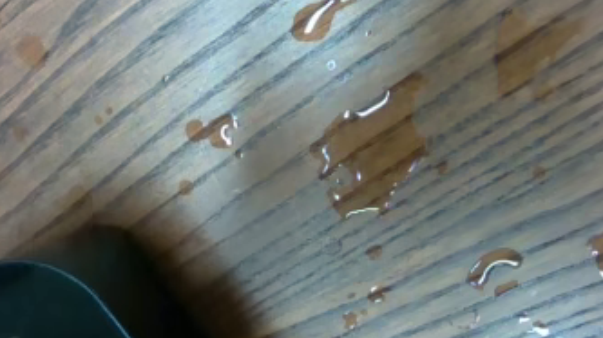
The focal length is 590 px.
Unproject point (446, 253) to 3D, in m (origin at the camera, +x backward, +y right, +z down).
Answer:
(-0.182, 0.046, 0.027)

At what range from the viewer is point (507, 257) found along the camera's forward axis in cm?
18.0

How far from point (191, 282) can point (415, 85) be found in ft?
0.321

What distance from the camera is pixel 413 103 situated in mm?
172

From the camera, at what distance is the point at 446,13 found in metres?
0.164

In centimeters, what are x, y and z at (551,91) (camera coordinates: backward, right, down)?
(-16.5, 7.1, -2.2)

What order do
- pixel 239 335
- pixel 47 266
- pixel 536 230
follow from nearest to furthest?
pixel 47 266
pixel 536 230
pixel 239 335

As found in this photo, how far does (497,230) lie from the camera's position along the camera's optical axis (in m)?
0.178

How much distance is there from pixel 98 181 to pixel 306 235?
0.070m

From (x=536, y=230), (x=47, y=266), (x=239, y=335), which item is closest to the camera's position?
(x=47, y=266)

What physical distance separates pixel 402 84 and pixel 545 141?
4.5 cm

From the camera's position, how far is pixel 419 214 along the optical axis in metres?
0.180

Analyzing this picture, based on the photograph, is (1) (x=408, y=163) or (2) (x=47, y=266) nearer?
(2) (x=47, y=266)

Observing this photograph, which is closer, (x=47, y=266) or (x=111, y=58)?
(x=47, y=266)

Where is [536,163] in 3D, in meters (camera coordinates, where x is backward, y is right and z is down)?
(-0.171, 0.070, -0.002)

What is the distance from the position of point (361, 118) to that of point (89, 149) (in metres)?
0.087

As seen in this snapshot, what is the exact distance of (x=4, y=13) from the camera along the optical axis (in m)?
0.182

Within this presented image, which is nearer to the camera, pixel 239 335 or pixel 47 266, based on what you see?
pixel 47 266

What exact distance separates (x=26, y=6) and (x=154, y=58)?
0.138 feet

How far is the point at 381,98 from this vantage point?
0.173 meters

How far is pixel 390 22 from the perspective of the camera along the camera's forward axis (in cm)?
16.7

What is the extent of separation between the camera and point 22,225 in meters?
0.201

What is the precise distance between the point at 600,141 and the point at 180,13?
128mm
